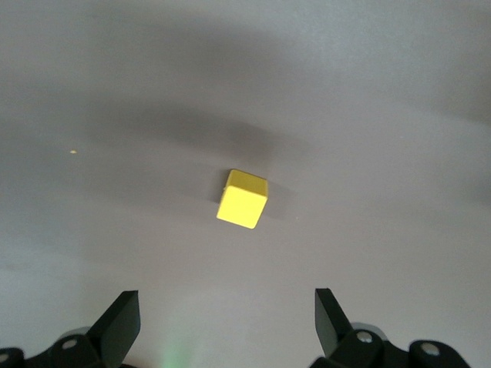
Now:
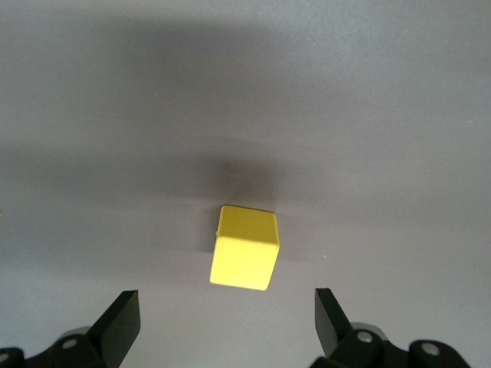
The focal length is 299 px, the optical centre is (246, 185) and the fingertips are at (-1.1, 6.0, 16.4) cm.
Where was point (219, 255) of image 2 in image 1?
[225, 198]
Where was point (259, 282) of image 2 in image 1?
[249, 223]
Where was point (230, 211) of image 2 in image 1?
[236, 172]
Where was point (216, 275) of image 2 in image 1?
[221, 212]
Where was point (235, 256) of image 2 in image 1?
[236, 200]
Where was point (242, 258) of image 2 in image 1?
[241, 203]
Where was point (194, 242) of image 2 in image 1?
[206, 194]
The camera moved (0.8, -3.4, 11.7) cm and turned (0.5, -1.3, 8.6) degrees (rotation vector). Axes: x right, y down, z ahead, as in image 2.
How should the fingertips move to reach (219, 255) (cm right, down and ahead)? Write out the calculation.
In image 1: (225, 198)
Lens distortion: small
With the camera's turn undone = (225, 198) rotated by (-0.5, 1.3, -8.6) degrees = (234, 203)
Shift in y = 203 − 255 = -52 px
Pixels from centre = 203 − 185 = 18 px
Depth = (focal length × move down − pixels from centre × move ahead) ÷ shift = (299 × (-3.4) − 18 × 11.7) ÷ (-52) = (-1016.6 − 210.6) ÷ (-52) = -1227.2 ÷ (-52) = 23.6 cm
Right of the camera = (x − centre x) × depth ÷ focal length = (219 − 246) × 23.6 ÷ 299 = -2.1 cm
Down from the camera = (y − centre y) × depth ÷ focal length = (255 − 185) × 23.6 ÷ 299 = 5.5 cm
From the fingertips = (right, down, depth) − fingertips = (-2.1, 5.5, 23.6) − (-1.1, 6.0, 16.4) = (-1.0, -0.5, 7.2) cm
If I closed now, would that point be between the fingertips? no
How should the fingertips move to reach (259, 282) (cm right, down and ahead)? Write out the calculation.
In image 1: (249, 223)
Lens distortion: small
With the camera's turn undone = (249, 223) rotated by (-0.5, 1.3, -8.6) degrees = (262, 224)
Shift in y = 224 − 282 = -58 px
Pixels from centre = 224 − 185 = 39 px
Depth = (focal length × move down − pixels from centre × move ahead) ÷ shift = (299 × (-3.4) − 39 × 11.7) ÷ (-58) = (-1016.6 − 456.3) ÷ (-58) = -1472.9 ÷ (-58) = 25.4 cm
Right of the camera = (x − centre x) × depth ÷ focal length = (259 − 246) × 25.4 ÷ 299 = 1.1 cm
Down from the camera = (y − centre y) × depth ÷ focal length = (282 − 185) × 25.4 ÷ 299 = 8.2 cm
From the fingertips = (right, down, depth) − fingertips = (1.1, 8.2, 25.4) − (-1.1, 6.0, 16.4) = (2.2, 2.2, 9.0) cm
If I closed now, would that point be between the fingertips? no
